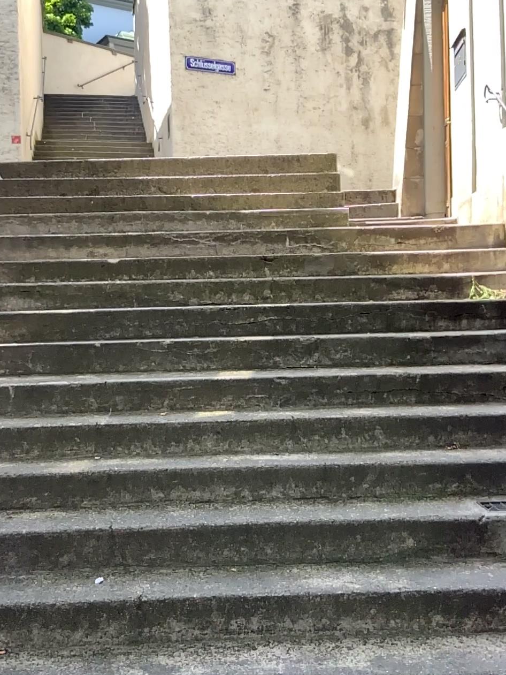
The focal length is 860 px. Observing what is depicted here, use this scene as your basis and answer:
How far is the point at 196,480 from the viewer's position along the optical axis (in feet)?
11.5

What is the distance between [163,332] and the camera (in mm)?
4514

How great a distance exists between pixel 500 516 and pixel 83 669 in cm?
165

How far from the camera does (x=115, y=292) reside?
4956mm

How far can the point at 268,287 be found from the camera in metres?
4.96

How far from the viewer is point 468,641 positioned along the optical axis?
2.76 m

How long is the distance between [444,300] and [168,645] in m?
2.65

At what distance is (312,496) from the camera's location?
3.42 m

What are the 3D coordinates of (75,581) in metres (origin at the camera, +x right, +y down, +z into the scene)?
(-0.63, 0.86, 3.03)

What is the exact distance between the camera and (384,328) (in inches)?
178

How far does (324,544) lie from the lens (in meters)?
3.17

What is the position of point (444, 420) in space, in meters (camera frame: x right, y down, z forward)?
(0.86, 0.37, 3.84)

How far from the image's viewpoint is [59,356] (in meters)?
4.34

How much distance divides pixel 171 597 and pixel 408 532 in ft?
3.03

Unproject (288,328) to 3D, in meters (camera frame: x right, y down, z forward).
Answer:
(0.19, -0.05, 4.53)
